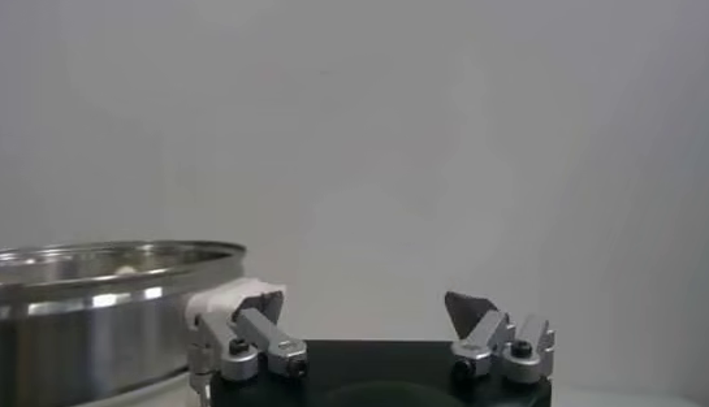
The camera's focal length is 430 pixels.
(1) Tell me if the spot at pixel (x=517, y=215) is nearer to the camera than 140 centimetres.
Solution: yes
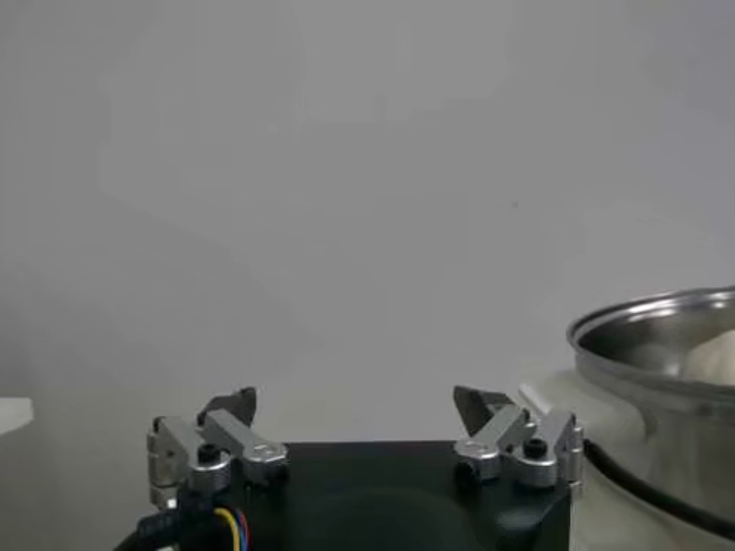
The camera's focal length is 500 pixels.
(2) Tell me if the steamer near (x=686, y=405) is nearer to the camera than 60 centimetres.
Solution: yes
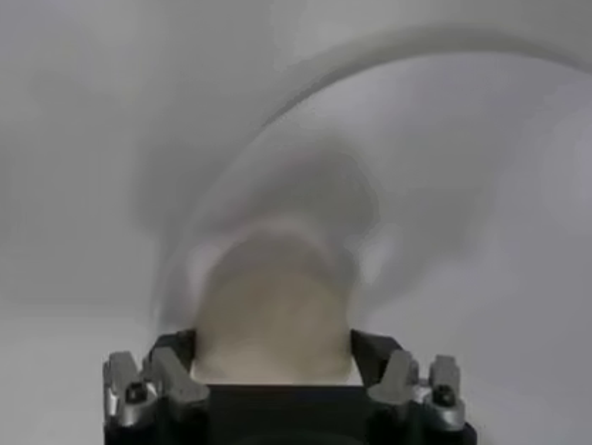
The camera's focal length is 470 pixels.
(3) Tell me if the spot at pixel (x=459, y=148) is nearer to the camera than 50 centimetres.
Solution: yes
